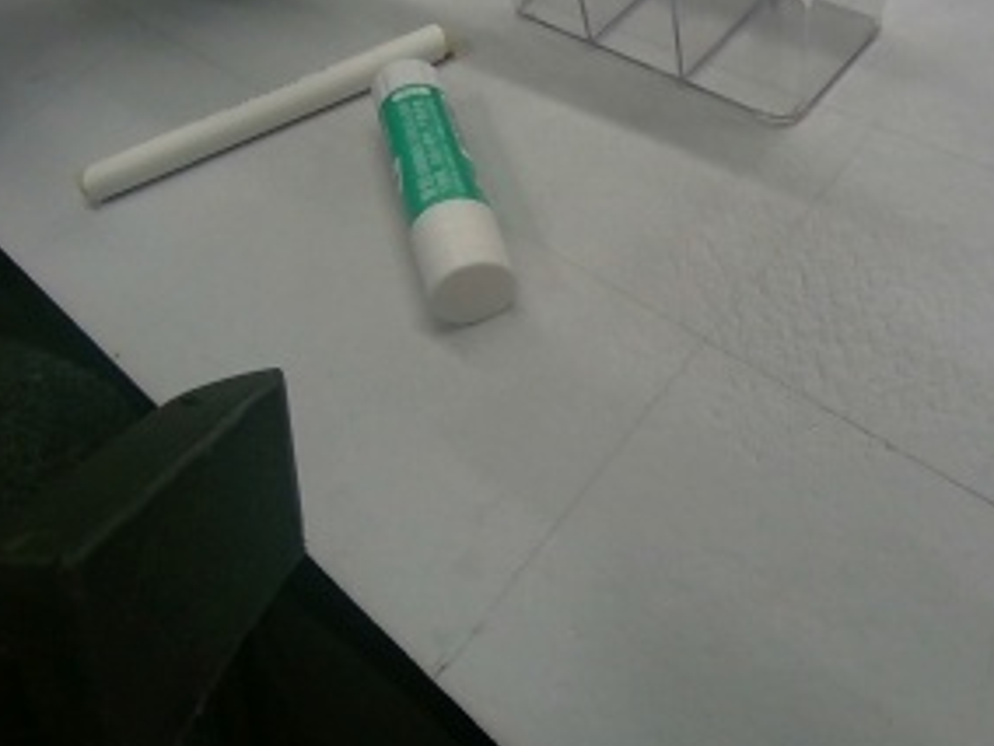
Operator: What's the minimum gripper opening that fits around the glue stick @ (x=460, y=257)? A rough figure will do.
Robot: 2 centimetres
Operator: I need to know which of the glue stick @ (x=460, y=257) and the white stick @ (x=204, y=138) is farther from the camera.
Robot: The white stick
